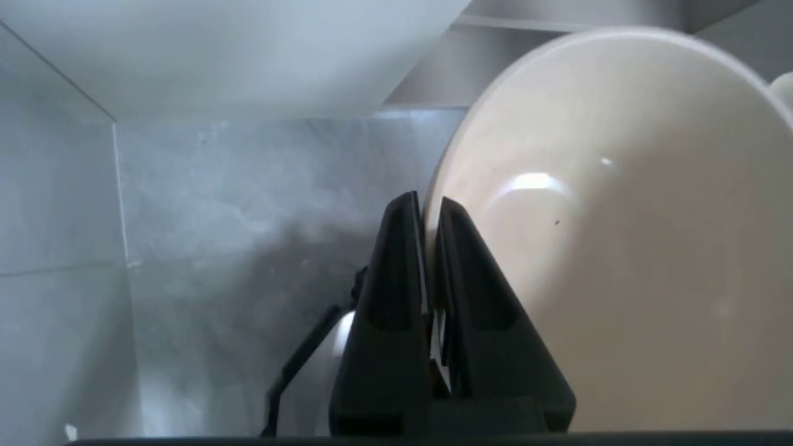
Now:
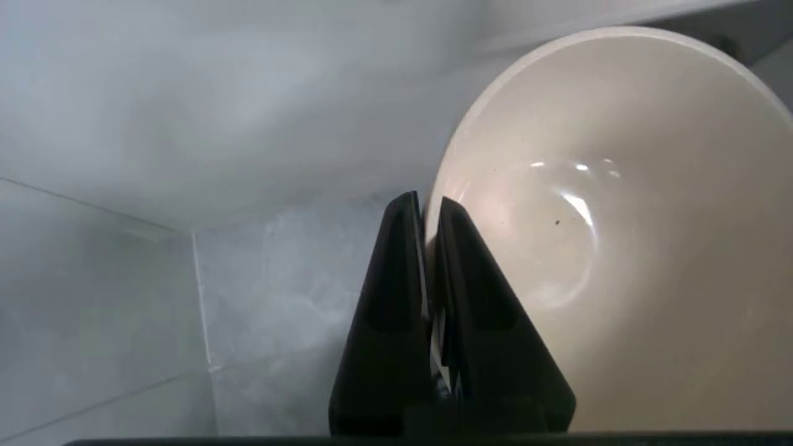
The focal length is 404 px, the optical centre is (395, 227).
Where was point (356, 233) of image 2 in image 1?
[287, 154]
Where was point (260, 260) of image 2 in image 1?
[190, 165]
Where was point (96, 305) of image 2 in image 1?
[44, 177]
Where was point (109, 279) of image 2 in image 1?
[53, 154]
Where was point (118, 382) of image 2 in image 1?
[60, 256]
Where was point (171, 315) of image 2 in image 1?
[97, 204]
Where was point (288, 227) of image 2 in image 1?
[221, 137]
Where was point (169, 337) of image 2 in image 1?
[96, 225]
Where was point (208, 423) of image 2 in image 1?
[124, 313]
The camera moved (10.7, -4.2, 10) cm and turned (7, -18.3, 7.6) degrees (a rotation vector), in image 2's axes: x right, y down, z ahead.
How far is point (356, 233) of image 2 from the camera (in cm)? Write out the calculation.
Match in image 1: (287, 154)
Lens distortion: small
With the camera's turn undone = (287, 154) rotated by (-7, 18.3, -7.6) degrees = (414, 212)
Disparity in x = 414 - 356 = 58 px
Pixels from centre = 414 - 395 = 19 px
Depth = (focal length * move right - pixels from centre * move ahead) / disparity = (404 * 10.7 - 19 * 10) / 58 = (4322.8 - 190) / 58 = 4132.8 / 58 = 71.3 cm
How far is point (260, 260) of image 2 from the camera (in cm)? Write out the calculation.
Match in image 1: (190, 165)
Lens distortion: small
With the camera's turn undone = (190, 165) rotated by (-7, 18.3, -7.6) degrees = (332, 235)
Disparity in x = 332 - 260 = 72 px
Pixels from centre = 332 - 395 = -63 px
Depth = (focal length * move right - pixels from centre * move ahead) / disparity = (404 * 10.7 - (-63) * 10) / 72 = (4322.8 - (-630)) / 72 = 4952.8 / 72 = 68.8 cm
